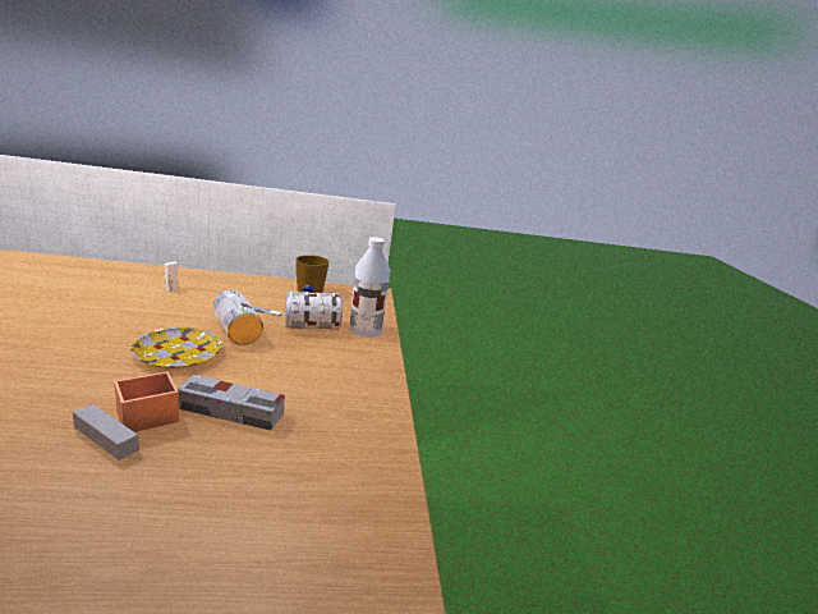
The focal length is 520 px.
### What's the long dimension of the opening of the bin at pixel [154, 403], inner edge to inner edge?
64 mm

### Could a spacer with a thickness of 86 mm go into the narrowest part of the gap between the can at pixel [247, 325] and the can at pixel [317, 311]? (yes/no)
No

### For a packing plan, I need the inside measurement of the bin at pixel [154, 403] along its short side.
53 mm

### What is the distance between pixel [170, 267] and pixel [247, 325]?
299 mm

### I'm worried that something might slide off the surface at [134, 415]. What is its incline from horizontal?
90 degrees

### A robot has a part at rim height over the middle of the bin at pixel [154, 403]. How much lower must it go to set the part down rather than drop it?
48 mm

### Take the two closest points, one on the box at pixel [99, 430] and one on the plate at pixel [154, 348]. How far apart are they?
136 mm

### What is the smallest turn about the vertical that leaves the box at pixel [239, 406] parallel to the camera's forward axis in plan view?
83 degrees

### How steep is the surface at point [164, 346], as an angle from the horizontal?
1 degree

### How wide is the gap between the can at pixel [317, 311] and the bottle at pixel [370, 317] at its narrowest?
22 mm

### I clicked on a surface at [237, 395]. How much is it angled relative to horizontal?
1 degree

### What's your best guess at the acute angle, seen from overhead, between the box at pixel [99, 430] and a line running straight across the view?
32 degrees

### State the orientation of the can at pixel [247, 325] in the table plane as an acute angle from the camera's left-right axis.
58 degrees

